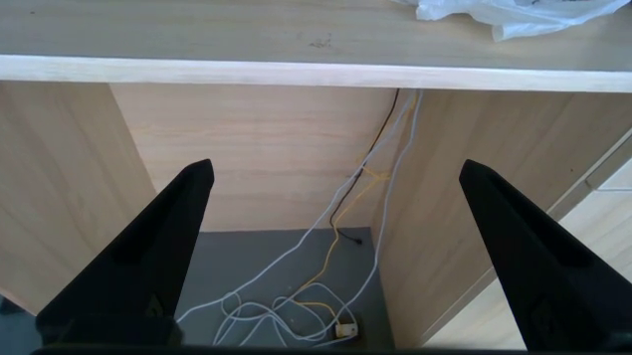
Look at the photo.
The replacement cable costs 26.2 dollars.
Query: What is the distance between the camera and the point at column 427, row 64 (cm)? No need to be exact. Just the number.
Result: 24
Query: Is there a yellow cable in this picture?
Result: Yes, a yellow cable runs down among the white ones.
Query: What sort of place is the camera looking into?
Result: It is looking into an open compartment with pale wood-look panels and a dark grey base.
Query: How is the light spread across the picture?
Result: The upper surface and its front edge are brightly lit, while the lower area is dimmer and in shadow.
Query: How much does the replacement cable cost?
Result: 26.2 dollars
